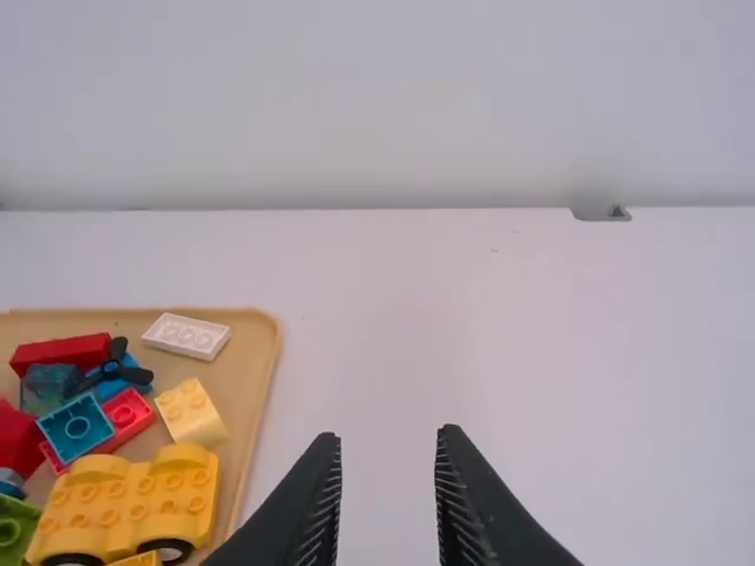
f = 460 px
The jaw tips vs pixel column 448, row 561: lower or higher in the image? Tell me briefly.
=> The jaw tips are higher in the image.
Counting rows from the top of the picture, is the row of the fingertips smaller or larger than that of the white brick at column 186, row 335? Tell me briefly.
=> The row number is larger for the fingertips.
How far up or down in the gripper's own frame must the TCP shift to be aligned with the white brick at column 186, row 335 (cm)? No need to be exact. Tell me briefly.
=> Go 13 centimeters down.
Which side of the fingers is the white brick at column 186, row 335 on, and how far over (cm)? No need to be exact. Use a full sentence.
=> The TCP must translate sideways to align with the white brick at column 186, row 335, by 17 centimeters left.
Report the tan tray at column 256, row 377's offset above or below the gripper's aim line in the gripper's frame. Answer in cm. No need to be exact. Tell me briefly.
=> Move the gripper 15 centimeters down.
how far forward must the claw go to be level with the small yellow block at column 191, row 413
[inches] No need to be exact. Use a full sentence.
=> In the gripper's forward direction, the gap from the tips to the small yellow block at column 191, row 413 measures 7 inches.
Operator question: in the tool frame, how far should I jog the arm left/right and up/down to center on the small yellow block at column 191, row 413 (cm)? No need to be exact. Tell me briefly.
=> Move the gripper 13 centimeters left and 14 centimeters down.
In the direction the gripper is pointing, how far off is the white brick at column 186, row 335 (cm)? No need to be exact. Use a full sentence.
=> Counting only the direction the gripper points, the white brick at column 186, row 335 is ahead of the jaw tips by 26 centimeters.
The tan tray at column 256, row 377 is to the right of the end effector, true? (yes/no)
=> no
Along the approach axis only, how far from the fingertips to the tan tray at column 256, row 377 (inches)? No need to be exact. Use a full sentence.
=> Moving straight along its axis, the tool tip reaches the level of the tan tray at column 256, row 377 after 9 inches.
